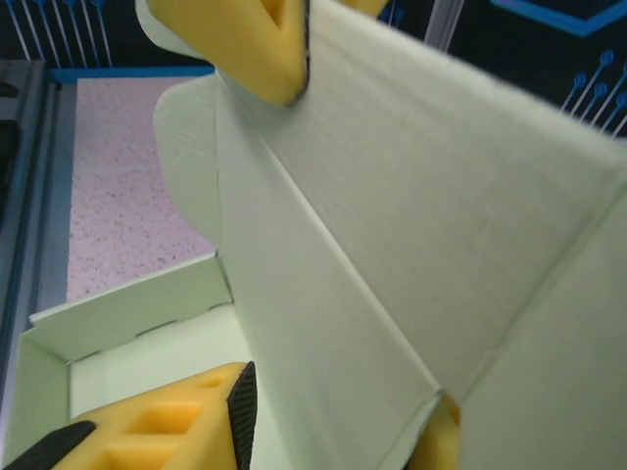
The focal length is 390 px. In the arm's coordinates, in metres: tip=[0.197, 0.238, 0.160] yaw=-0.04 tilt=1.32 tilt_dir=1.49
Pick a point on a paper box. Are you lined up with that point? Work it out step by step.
Paper box: pixel (416, 225)
Spot straight below the gripper: (320, 381)
Offset right in the picture: about 0.005 m
Offset up in the picture: about -0.006 m, ignoring height (the point only appears above the landing spot because of the viewpoint)
Picture right, in the arm's axes = (cos(yaw), sin(yaw)) = (cos(-0.04), sin(-0.04)) = (0.999, -0.040)
Picture up, in the arm's axes = (-sin(yaw), cos(yaw)) = (0.040, 0.999)
Move = offset right * picture right + offset up * picture up = 0.005 * (0.999, -0.040) + (-0.006) * (0.040, 0.999) = (0.005, -0.006) m
Goal = tip + move = (0.197, 0.238) + (0.005, -0.006) = (0.202, 0.232) m
Length of the move = sqrt(0.005^2 + (-0.006)^2) = 0.008 m
Lined up (within 0.02 m)? 0.008 < 0.02, so yes
